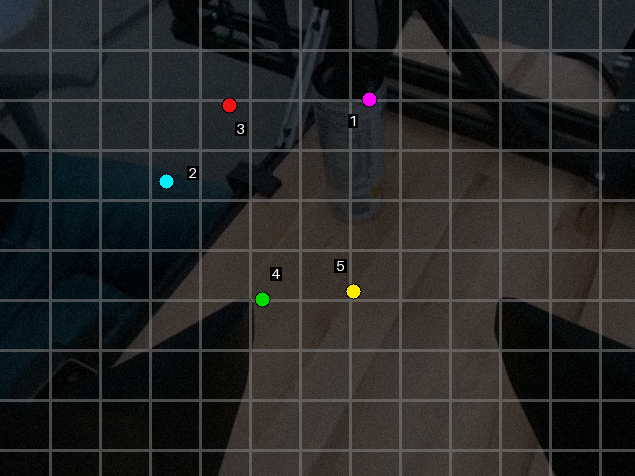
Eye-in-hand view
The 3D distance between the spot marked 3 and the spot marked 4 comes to 1571 mm.
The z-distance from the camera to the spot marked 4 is 401 mm.
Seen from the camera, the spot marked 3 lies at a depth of 1814 mm.
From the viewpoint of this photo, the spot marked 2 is 667 mm away.
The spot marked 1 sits 305 mm from the camera.
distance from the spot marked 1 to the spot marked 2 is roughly 450 mm
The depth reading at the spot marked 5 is 395 mm.
